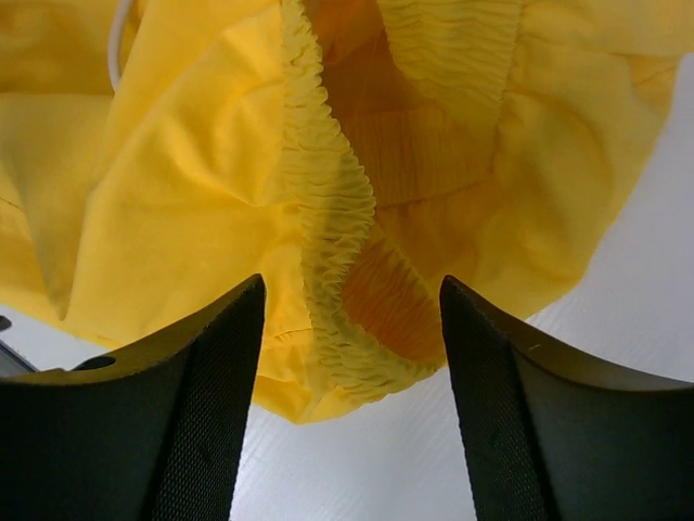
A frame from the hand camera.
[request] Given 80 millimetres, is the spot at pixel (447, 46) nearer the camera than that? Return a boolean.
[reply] False
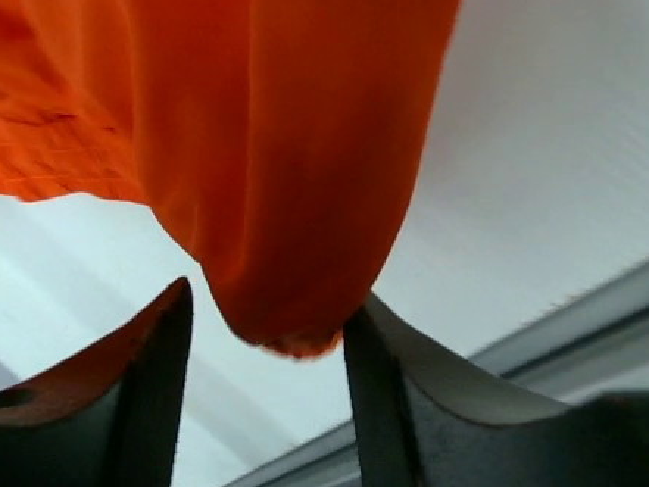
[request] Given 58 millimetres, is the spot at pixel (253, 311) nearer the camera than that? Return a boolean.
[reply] False
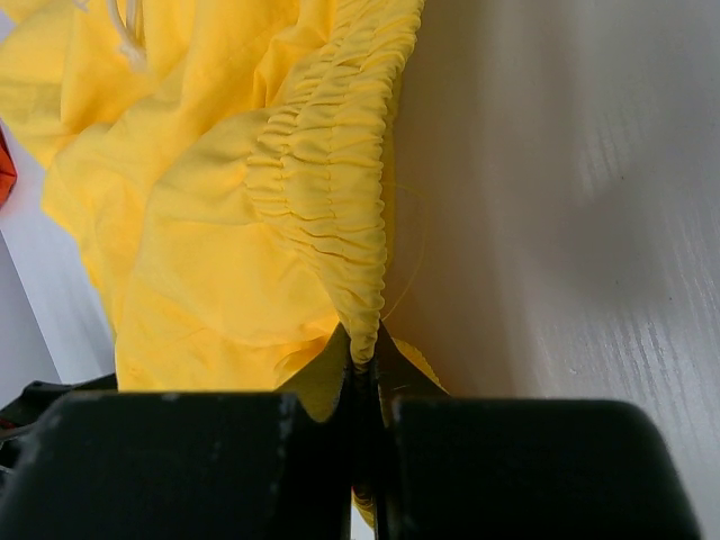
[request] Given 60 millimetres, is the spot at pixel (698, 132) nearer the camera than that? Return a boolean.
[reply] False
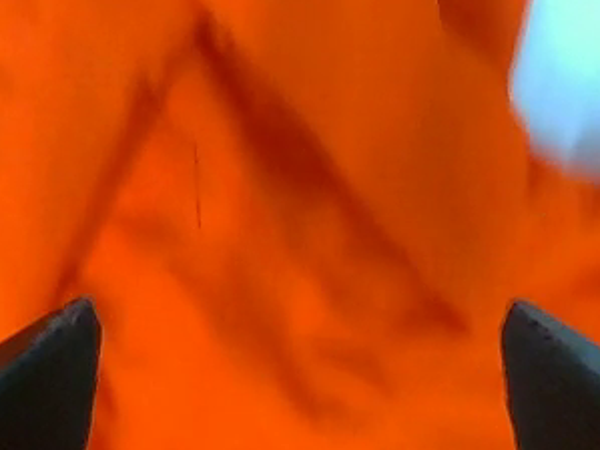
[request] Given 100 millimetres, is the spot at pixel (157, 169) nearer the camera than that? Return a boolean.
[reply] False
